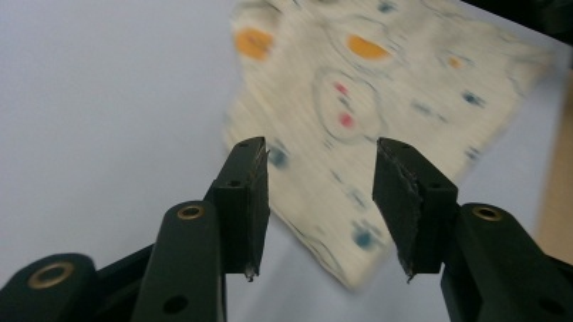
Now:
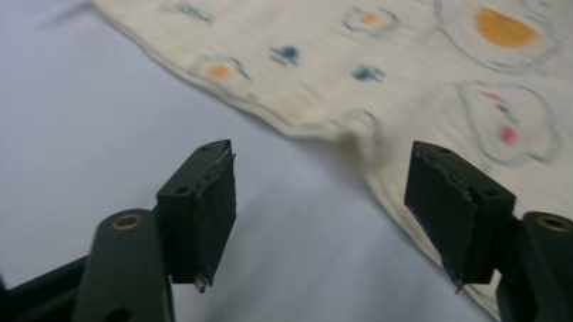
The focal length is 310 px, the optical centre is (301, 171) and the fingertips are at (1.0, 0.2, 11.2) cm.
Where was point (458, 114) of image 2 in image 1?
[309, 101]
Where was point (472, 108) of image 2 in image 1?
[320, 98]
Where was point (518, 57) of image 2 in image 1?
[374, 65]
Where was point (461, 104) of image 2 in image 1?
[312, 94]
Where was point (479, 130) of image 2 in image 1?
[323, 114]
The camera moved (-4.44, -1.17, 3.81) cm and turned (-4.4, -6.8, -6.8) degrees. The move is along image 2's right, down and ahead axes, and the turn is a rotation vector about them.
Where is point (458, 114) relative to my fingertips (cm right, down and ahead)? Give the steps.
Same point in image 1: (309, 101)
Lens distortion: small
With the camera's turn undone = (309, 101) rotated by (4.4, 6.8, 6.8) degrees = (357, 78)
Parallax in x = 357 - 458 = -101 px
Pixels from centre = 357 - 301 = 56 px
Depth = (focal length × move right - pixels from centre × move ahead) / parallax = (310 × (-4.44) - 56 × 3.81) / (-101) = (-1376.4 - 213.36) / (-101) = -1589.76 / (-101) = 15.7 cm
Right of the camera = (x - centre x) × depth / focal length = (458 - 301) × 15.7 / 310 = 8.0 cm
Down from the camera = (y - centre y) × depth / focal length = (114 - 171) × 15.7 / 310 = -2.9 cm
Offset = (right, down, depth) - fingertips = (8.0, -2.9, 15.7) - (1.0, 0.2, 11.2) = (7.0, -3.1, 4.5) cm
Would closing now pinch that exact spot? no
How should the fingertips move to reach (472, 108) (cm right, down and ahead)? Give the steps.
Same point in image 1: (320, 98)
Lens distortion: small
With the camera's turn undone = (320, 98) rotated by (4.4, 6.8, 6.8) degrees = (368, 76)
Parallax in x = 368 - 472 = -104 px
Pixels from centre = 368 - 301 = 67 px
Depth = (focal length × move right - pixels from centre × move ahead) / parallax = (310 × (-4.44) - 67 × 3.81) / (-104) = (-1376.4 - 255.27) / (-104) = -1631.67 / (-104) = 15.7 cm
Right of the camera = (x - centre x) × depth / focal length = (472 - 301) × 15.7 / 310 = 8.7 cm
Down from the camera = (y - centre y) × depth / focal length = (108 - 171) × 15.7 / 310 = -3.2 cm
Offset = (right, down, depth) - fingertips = (8.7, -3.2, 15.7) - (1.0, 0.2, 11.2) = (7.7, -3.4, 4.5) cm
Would closing now pinch that exact spot? no
